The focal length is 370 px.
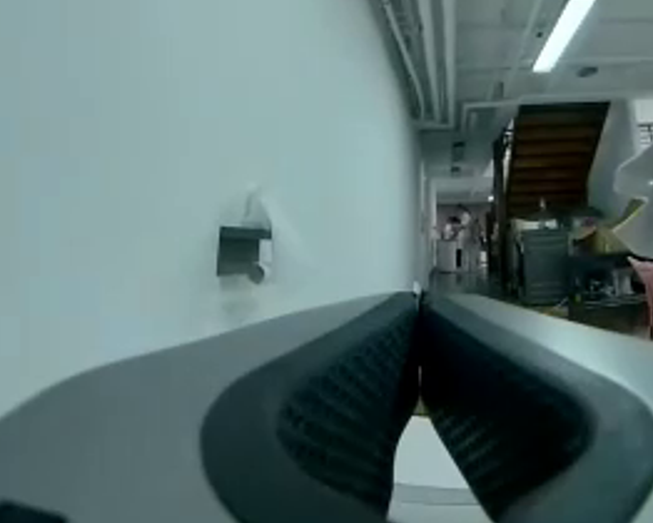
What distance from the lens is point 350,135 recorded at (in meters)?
1.722

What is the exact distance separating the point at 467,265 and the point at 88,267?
4572 millimetres

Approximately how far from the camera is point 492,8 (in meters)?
2.326

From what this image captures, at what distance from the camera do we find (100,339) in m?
0.579

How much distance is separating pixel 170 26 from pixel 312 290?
97.0 cm

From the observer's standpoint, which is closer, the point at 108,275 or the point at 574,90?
the point at 108,275

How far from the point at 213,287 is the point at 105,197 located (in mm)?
328

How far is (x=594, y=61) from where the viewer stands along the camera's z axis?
270.5 cm

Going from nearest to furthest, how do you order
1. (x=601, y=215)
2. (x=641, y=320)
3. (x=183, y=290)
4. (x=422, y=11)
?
(x=183, y=290) < (x=422, y=11) < (x=641, y=320) < (x=601, y=215)

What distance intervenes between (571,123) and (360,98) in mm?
3667

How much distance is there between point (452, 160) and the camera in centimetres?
445.2

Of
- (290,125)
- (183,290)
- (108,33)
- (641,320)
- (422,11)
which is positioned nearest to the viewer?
(108,33)

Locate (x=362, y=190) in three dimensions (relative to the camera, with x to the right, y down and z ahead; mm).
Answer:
(185, -369, 1997)

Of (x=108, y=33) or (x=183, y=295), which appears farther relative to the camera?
(x=183, y=295)

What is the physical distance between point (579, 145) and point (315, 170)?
428.6 cm

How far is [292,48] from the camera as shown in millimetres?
1068

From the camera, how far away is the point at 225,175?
849 mm

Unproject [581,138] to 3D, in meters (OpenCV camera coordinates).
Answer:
(3.242, -1.379, 3.920)

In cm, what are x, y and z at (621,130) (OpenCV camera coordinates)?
(354.0, -133.2, 347.1)

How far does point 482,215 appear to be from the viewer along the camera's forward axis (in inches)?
175.87

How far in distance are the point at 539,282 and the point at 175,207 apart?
413.9cm

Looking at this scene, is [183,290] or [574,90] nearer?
[183,290]

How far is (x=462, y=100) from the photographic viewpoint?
3863mm
